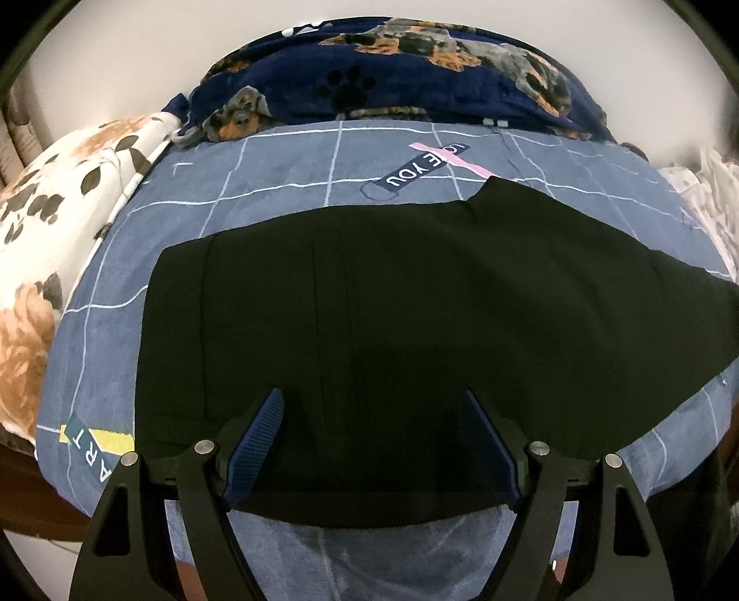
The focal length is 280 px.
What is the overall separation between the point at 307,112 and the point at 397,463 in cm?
41.0

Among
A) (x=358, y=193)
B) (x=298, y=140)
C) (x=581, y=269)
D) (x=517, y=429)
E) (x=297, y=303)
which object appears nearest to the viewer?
(x=517, y=429)

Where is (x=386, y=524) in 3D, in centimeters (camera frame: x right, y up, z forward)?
(0.8, -10.2, 10.9)

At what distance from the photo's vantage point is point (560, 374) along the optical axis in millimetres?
137

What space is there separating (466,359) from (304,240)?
11.3cm

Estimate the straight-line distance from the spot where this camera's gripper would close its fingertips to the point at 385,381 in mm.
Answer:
9

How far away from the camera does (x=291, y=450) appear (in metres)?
0.116

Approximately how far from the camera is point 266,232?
16.2cm

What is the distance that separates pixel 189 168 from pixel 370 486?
1.373ft

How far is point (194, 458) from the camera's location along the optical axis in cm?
6.4

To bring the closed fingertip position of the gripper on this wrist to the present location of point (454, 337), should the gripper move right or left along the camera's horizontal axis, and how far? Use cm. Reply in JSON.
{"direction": "right", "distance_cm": 4.5}

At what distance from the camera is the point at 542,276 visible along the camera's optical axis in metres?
0.169

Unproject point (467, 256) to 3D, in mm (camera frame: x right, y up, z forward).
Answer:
(60, 35, 168)

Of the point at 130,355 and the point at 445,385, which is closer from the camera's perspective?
the point at 445,385

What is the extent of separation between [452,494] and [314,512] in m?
0.067

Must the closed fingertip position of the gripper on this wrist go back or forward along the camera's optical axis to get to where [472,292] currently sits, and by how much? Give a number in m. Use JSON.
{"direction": "forward", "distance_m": 0.026}

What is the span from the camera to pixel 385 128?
12.38 inches

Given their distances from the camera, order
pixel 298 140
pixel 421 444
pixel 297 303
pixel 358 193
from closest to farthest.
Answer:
pixel 421 444 < pixel 297 303 < pixel 358 193 < pixel 298 140

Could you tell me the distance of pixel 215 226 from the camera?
231mm

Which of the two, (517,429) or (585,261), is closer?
(517,429)

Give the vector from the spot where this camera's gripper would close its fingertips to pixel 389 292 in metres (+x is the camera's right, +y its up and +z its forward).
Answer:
(0.010, 0.045, 0.022)

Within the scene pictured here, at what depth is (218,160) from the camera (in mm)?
296

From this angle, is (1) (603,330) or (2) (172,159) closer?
(1) (603,330)

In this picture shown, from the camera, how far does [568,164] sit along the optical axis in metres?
0.298

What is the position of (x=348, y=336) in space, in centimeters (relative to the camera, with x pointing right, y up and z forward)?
(-1.1, -1.2, 14.1)

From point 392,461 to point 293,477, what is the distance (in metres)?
0.047

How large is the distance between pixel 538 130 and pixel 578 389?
45.1 cm
